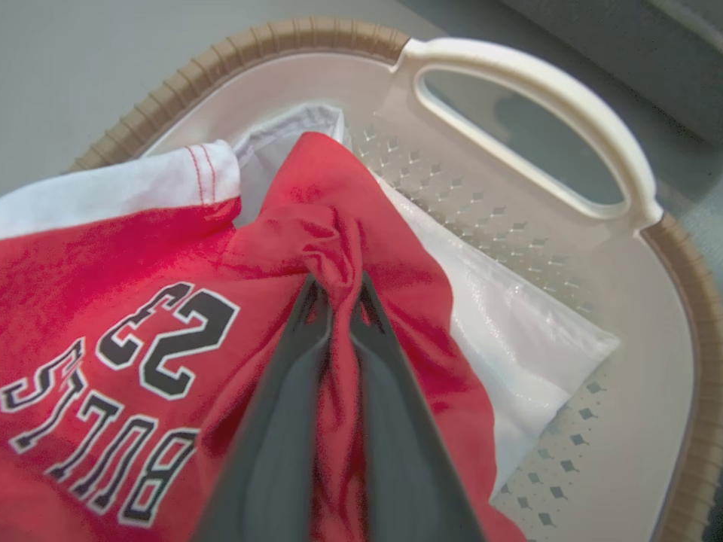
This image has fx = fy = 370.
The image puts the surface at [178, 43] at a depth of 10.7 inches.
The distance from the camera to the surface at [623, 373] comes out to 6.6 inches.
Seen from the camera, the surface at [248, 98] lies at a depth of 5.9 inches.
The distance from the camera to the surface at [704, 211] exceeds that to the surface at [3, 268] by 9.5 inches.
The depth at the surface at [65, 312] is 4.5 inches.
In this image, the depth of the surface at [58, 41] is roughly 10.0 inches.
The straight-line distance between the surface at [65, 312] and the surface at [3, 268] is 0.9 inches.
